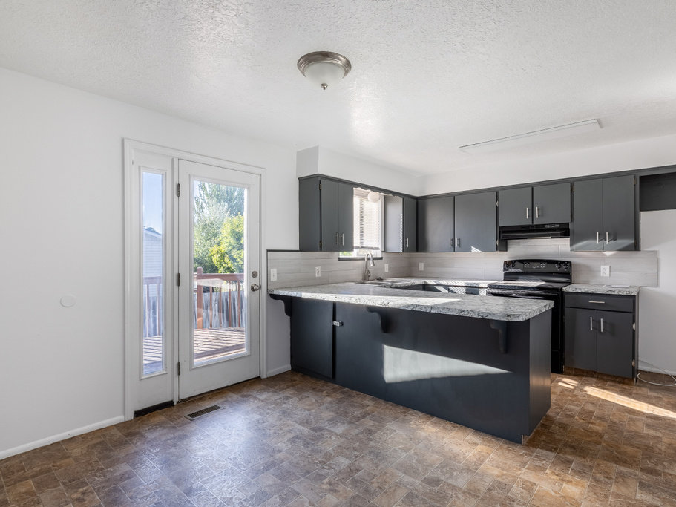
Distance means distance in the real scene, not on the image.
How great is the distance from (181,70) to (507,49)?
6.27 ft

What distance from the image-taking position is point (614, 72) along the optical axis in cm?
228

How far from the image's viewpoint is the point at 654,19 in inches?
69.7

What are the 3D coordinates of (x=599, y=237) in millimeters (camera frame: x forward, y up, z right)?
(3902, 173, 2777)

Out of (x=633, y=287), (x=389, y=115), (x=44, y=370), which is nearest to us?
(x=44, y=370)

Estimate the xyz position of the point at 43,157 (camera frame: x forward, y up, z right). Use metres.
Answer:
(2.53, 0.62, -1.92)

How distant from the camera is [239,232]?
3.61m

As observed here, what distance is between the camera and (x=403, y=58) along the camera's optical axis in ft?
7.09

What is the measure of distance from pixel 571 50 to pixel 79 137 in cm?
316

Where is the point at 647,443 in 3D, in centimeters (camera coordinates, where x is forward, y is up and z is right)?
(237, -123, 200)

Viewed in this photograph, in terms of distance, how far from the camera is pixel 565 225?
4173mm

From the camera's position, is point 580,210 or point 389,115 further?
point 580,210

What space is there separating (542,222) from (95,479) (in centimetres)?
457

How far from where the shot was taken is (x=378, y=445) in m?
2.41

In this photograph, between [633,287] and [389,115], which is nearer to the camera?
[389,115]

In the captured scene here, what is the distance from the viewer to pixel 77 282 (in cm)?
267

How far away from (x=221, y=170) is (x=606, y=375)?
428 centimetres

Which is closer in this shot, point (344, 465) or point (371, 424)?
point (344, 465)

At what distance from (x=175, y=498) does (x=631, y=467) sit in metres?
2.51

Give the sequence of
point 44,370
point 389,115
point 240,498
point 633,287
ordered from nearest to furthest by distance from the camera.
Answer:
point 240,498 → point 44,370 → point 389,115 → point 633,287

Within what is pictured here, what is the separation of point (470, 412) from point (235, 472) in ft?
5.14

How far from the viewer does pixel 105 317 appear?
2.79m

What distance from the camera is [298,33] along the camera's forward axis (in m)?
1.93
